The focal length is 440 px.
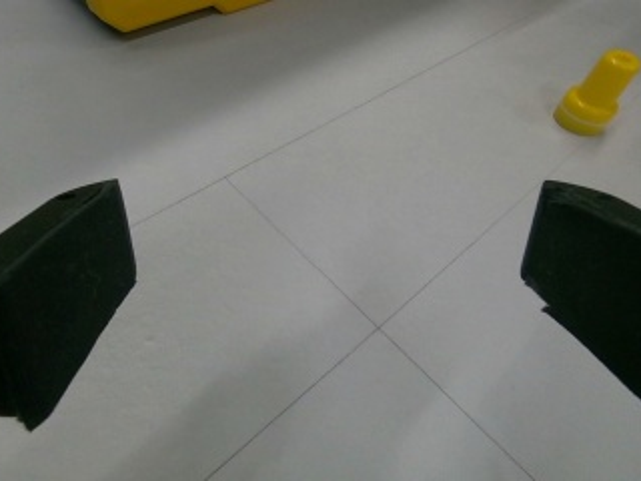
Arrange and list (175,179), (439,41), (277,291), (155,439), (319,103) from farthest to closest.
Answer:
(439,41), (319,103), (175,179), (277,291), (155,439)

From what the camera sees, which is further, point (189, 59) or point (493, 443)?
point (189, 59)

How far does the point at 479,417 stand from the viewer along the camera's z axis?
0.141m

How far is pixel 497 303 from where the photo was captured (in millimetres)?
168

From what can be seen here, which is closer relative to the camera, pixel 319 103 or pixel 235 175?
pixel 235 175

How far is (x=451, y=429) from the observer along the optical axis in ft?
0.450

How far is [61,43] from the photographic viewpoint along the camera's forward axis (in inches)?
9.28

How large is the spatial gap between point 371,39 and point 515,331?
199 mm

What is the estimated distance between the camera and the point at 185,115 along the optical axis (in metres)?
0.211

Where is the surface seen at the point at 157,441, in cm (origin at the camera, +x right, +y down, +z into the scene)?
(-4.8, 5.9, 12.4)

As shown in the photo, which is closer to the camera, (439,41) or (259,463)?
(259,463)

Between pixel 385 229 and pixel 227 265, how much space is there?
0.067 m

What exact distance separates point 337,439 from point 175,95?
0.590 feet

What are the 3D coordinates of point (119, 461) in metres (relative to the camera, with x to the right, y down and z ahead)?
(-0.057, 0.062, 0.119)

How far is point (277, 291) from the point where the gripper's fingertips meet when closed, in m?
0.058

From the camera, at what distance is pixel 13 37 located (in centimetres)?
23.4

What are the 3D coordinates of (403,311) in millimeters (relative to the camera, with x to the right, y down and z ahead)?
(30, 26, 161)

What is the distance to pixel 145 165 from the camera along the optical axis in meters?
0.188

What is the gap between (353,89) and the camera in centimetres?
24.0

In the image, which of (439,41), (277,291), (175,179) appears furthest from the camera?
(439,41)

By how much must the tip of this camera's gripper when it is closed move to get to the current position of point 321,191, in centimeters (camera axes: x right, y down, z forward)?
(0.1, -1.7, 8.4)

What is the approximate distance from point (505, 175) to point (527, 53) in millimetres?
123

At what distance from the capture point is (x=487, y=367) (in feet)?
0.497

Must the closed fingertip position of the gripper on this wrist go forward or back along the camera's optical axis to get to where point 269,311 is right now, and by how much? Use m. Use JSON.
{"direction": "forward", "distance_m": 0.046}

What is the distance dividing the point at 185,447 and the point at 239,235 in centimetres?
7.9

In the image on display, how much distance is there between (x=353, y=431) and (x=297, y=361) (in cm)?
2.8

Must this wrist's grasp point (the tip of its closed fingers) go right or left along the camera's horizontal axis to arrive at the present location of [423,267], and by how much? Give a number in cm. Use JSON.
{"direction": "right", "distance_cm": 4.1}
